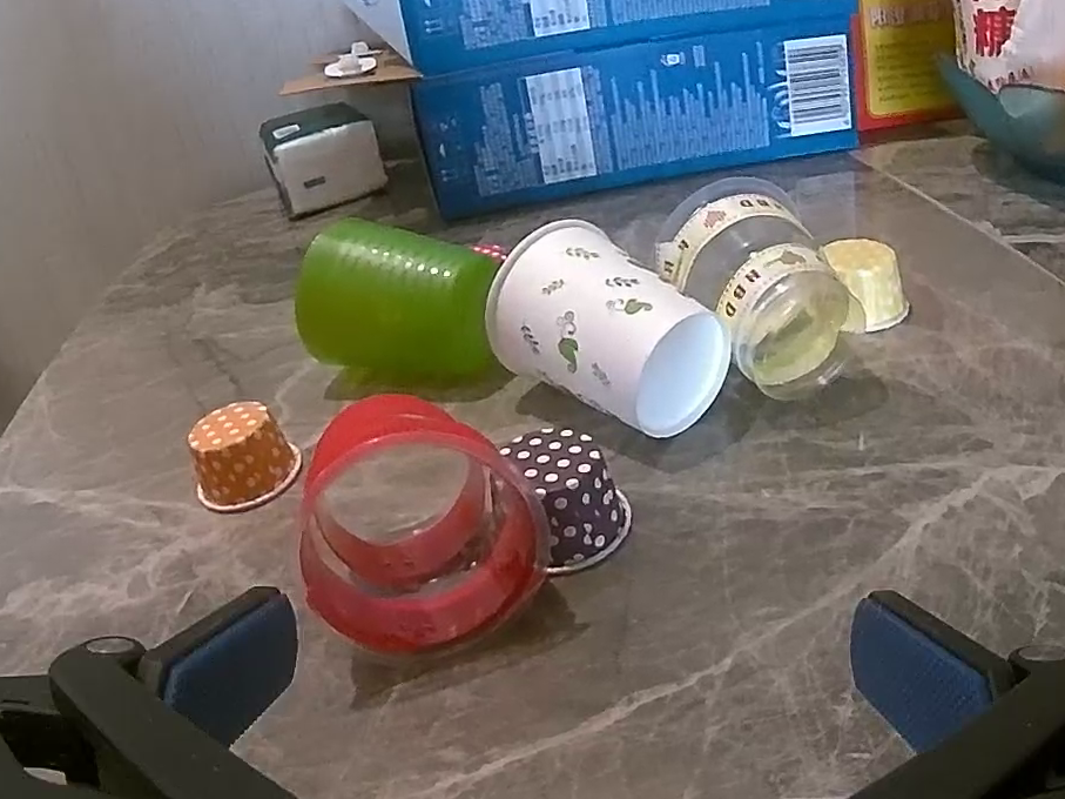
A point one quarter of the way from the white paper cup located at (575, 319) toward the green cup located at (393, 302) lies on which side of the white paper cup located at (575, 319), left or right?
=> Left
After a quarter turn counterclockwise, is the white paper cup located at (575, 319) above or below the green cup located at (393, 302)?
=> Above
